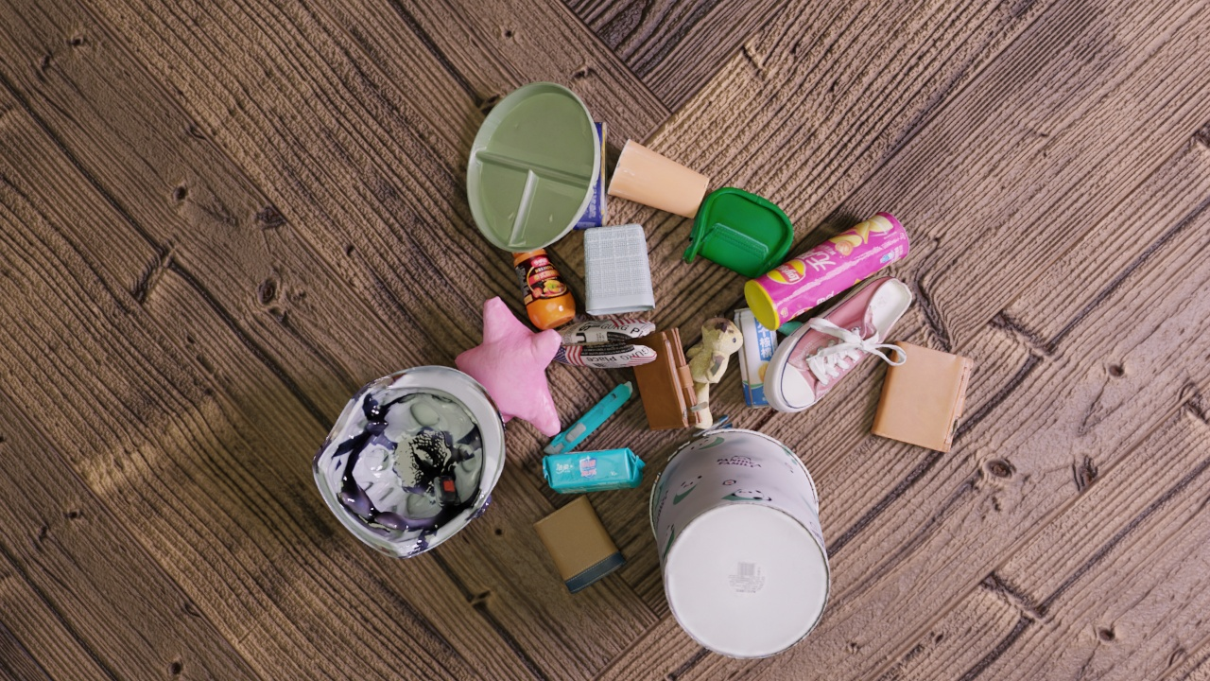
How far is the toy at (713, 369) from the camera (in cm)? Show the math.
Endpoints: (734, 323), (694, 426)
Actual span: about 14.8 cm
Span in the image = sqrt((734 - 694)^2 + (426 - 323)^2) = 110 px
Focal length: about 870 px
Distance = focal length * actual span / span in the image = 870 * 14.8 / 110 = 117.1 cm
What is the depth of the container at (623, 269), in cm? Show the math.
Endpoints: (619, 225), (619, 313)
Actual span: about 11.9 cm
Span in the image = 313 - 225 = 88 px
Distance = focal length * actual span / span in the image = 870 * 11.9 / 88 = 117.6 cm
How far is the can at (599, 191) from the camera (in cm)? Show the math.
Endpoints: (604, 123), (583, 229)
Actual span: about 14.8 cm
Span in the image = sqrt((604 - 583)^2 + (229 - 123)^2) = 108 px
Distance = focal length * actual span / span in the image = 870 * 14.8 / 108 = 119.2 cm
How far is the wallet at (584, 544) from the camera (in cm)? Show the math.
Endpoints: (556, 509), (598, 580)
Actual span: about 11.5 cm
Span in the image = sqrt((598 - 556)^2 + (580 - 509)^2) = 82 px
Distance = focal length * actual span / span in the image = 870 * 11.5 / 82 = 122.0 cm
